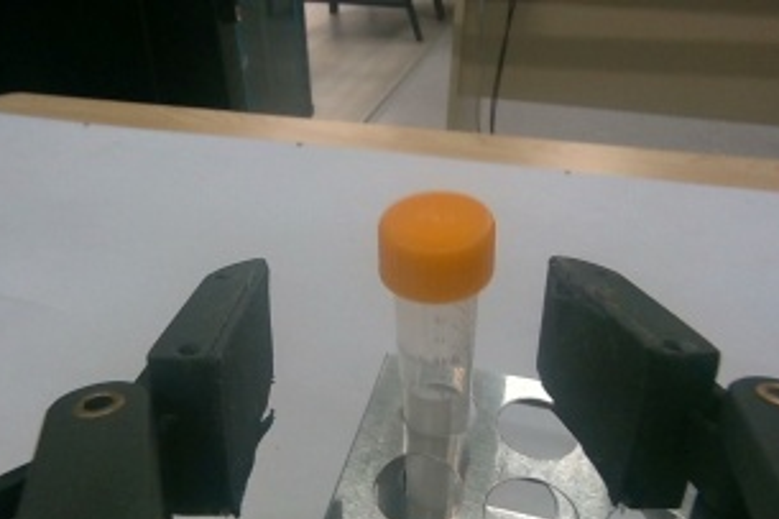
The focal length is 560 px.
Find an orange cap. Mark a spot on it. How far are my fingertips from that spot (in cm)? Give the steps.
Where the fingertips would meet: at (411, 339), depth ≈ 11.2 cm
Orange cap: at (438, 226), depth ≈ 9.7 cm
Forward = object depth − fingertip depth = 9.7 − 11.2 = -1.5 cm
Right of the fingertips ≈ 0.3 cm
Down from the fingertips ≈ -2.0 cm
Distance = √(forward² + right² + down²) = √((-1.5)² + 0.3² + (-2.0)²) = 2.5 cm
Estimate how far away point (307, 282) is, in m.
0.298
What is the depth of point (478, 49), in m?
1.435
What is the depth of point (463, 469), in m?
0.121
